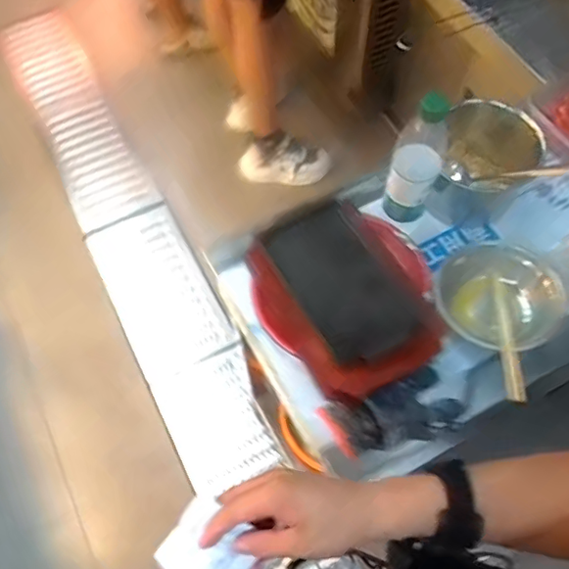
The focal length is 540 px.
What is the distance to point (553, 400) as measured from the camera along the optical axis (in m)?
1.742

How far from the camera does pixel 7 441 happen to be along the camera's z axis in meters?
1.465

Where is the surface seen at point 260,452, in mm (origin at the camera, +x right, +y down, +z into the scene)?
(-65, 466, 1462)

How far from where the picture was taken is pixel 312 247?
0.705 m

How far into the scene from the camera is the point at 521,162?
0.866m

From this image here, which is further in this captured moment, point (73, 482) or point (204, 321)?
point (204, 321)

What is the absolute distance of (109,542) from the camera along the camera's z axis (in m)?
1.340

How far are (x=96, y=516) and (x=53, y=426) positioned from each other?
11.42 inches

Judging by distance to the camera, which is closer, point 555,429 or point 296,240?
point 296,240

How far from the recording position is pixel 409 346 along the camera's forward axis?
701 mm

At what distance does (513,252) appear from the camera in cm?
78.0

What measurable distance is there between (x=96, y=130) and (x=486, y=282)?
64.48 inches

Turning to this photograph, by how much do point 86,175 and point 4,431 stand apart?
37.59 inches

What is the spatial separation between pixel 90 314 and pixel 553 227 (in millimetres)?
1210

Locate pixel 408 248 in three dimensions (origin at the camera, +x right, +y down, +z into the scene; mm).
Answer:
(175, -49, 785)

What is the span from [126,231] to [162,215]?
5.11 inches

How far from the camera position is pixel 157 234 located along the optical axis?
1821 millimetres

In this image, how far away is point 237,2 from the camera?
4.820ft

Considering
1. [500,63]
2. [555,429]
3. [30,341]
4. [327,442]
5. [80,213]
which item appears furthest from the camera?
[80,213]

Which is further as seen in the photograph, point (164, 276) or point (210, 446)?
point (164, 276)

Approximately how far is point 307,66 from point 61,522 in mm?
1583

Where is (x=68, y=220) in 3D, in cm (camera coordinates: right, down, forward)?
(-69.1, -19.9, 173.7)

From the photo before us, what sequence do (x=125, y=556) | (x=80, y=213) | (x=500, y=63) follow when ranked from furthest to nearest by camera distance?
(x=80, y=213) > (x=125, y=556) > (x=500, y=63)
